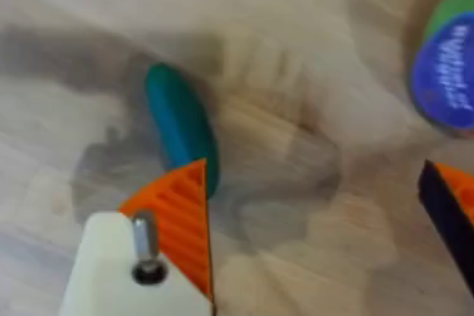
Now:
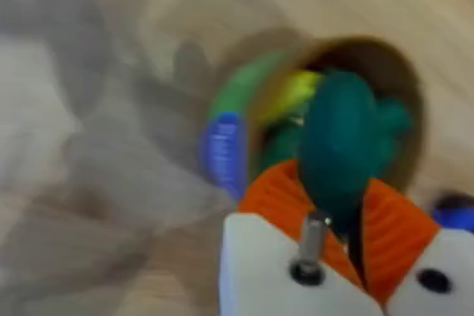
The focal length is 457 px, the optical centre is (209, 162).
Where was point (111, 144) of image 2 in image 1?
[327, 58]
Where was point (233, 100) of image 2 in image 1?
[466, 0]
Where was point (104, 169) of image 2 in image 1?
[319, 83]
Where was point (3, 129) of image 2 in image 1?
[239, 34]
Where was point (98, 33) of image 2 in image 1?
out of view
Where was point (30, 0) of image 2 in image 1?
out of view
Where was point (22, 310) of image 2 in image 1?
[239, 213]
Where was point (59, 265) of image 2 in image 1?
[274, 173]
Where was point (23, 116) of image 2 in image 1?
[256, 23]
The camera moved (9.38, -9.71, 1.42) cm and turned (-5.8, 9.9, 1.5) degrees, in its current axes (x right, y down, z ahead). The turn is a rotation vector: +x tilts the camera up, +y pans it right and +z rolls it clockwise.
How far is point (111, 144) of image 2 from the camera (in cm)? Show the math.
Same point in image 1: (327, 58)
Lens distortion: small
With the camera's turn undone = (327, 58) rotated by (5.8, -9.9, -1.5) degrees = (244, 10)
Parallax in y = 10 - 144 = -134 px
Pixels from centre = 10 - 162 = -152 px
Depth = (focal length * move down - pixels from centre * move ahead) / parallax = (457 * (-9.71) - (-152) * 1.42) / (-134) = (-4437.47 - (-215.84)) / (-134) = -4221.63 / (-134) = 31.5 cm
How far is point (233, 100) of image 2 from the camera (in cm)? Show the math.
Same point in image 1: (466, 0)
Lens distortion: small
With the camera's turn undone = (466, 0) rotated by (5.8, -9.9, -1.5) degrees = (374, -45)
Parallax in y = -45 - 100 = -145 px
Pixels from centre = -45 - 162 = -207 px
Depth = (focal length * move down - pixels from centre * move ahead) / parallax = (457 * (-9.71) - (-207) * 1.42) / (-145) = (-4437.47 - (-293.94)) / (-145) = -4143.53 / (-145) = 28.6 cm
